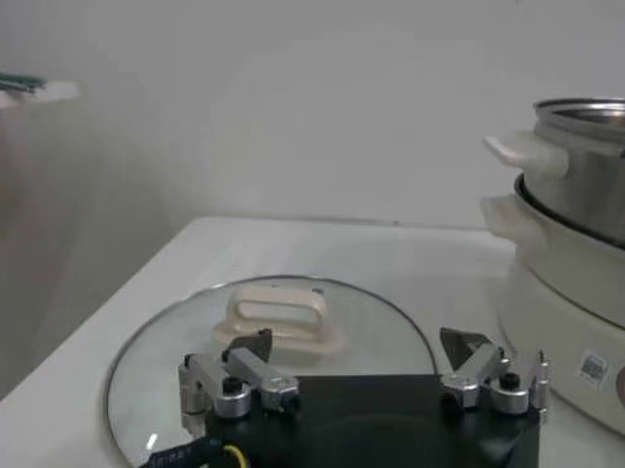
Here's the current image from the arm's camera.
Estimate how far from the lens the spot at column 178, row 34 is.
0.594 m.
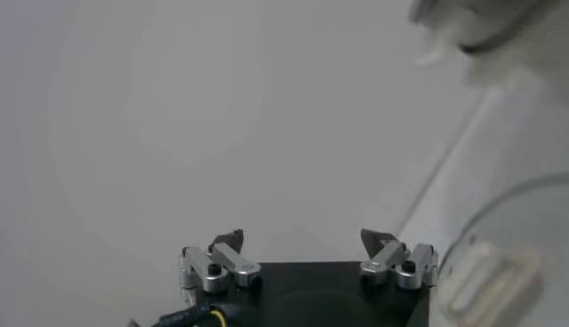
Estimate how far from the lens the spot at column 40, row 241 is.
0.727 m.
